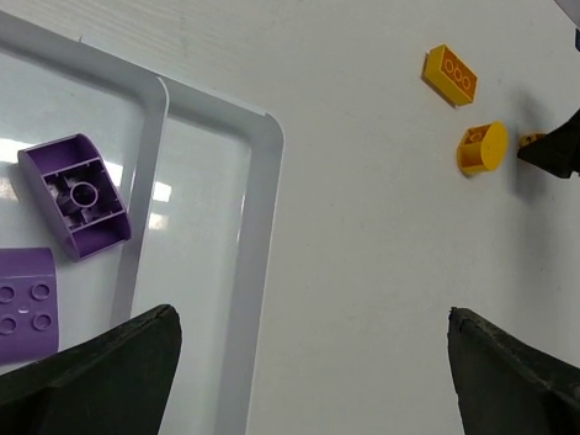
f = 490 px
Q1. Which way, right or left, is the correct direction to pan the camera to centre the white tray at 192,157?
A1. Left

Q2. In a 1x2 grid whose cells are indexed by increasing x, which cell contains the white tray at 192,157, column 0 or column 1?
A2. Column 0

